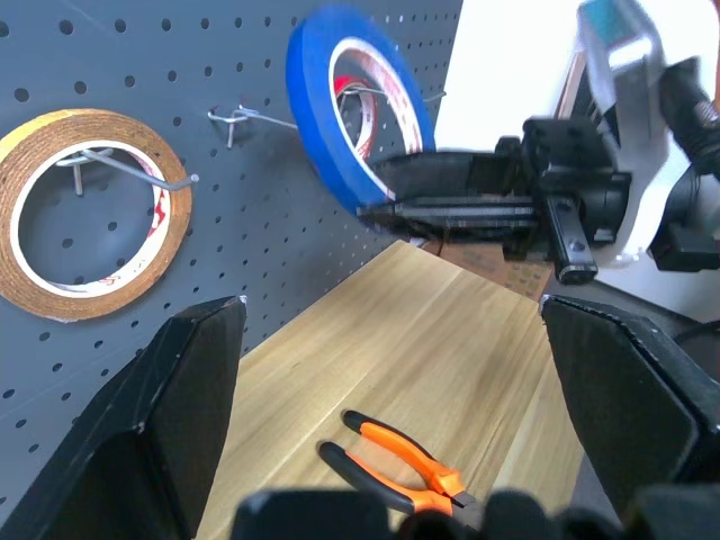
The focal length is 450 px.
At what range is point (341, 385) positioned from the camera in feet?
1.309

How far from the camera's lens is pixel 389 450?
0.354 meters

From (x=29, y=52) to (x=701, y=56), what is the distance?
23.2 cm

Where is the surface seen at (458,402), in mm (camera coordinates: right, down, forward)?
(90, 118, 406)

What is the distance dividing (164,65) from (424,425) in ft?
1.057

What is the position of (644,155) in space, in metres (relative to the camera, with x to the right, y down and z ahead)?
(0.101, -0.042, 0.156)

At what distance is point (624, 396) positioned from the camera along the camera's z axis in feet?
0.245

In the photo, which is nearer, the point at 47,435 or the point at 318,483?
the point at 47,435

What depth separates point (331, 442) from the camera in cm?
34.8

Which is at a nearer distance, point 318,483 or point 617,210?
point 617,210

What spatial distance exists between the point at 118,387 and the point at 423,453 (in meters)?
0.317

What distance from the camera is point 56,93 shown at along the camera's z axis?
0.603ft

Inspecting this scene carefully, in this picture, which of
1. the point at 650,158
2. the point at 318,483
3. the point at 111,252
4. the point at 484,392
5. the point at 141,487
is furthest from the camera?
the point at 484,392

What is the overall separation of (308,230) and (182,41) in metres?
0.198

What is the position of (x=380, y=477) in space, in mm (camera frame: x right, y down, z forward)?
(16, 152, 329)

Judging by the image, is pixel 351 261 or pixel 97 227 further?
pixel 351 261

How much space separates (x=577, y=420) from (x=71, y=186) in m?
0.221

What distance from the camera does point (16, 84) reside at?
0.171m

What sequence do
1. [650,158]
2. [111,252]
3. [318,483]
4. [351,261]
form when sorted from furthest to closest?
[351,261]
[318,483]
[111,252]
[650,158]

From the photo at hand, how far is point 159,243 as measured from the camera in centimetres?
24.9

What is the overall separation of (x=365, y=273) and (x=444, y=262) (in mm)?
119

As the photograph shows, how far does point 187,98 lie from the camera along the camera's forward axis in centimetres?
23.9

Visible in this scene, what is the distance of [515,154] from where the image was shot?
8.03 inches
